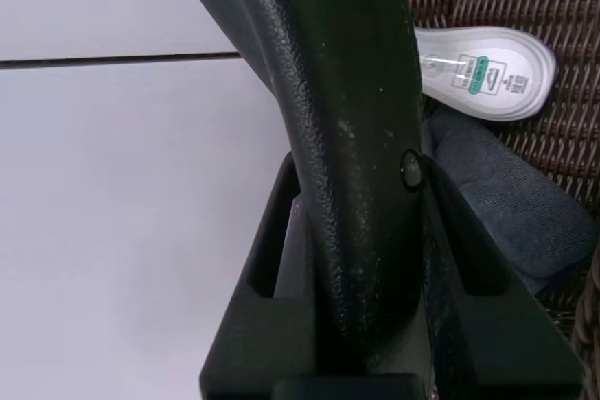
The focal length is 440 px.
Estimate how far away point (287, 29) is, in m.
0.068
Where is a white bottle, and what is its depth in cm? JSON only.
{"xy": [489, 66], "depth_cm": 22.3}
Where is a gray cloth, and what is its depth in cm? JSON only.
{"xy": [540, 226], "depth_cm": 23.0}
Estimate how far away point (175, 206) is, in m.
0.270
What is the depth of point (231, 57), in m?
0.259
